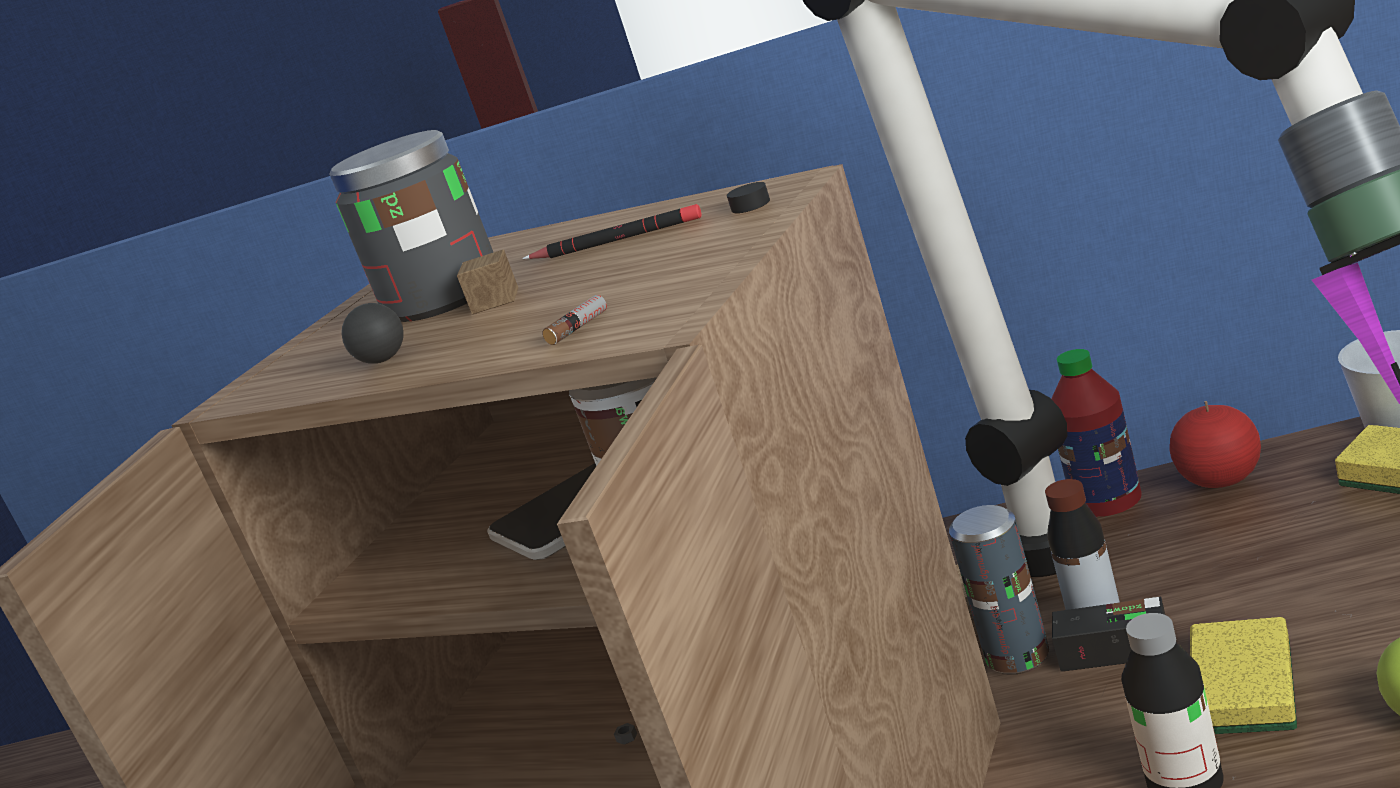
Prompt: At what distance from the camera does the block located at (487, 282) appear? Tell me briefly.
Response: Close to 89.2 centimeters.

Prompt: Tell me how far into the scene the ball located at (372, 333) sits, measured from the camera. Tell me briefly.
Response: Maybe 84.3 centimeters.

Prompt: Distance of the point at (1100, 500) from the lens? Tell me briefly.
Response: About 134.1 centimeters.

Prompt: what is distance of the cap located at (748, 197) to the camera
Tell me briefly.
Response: Its depth is about 91.6 centimeters.

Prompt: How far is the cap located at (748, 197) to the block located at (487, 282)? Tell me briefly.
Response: I get 17.4 centimeters.

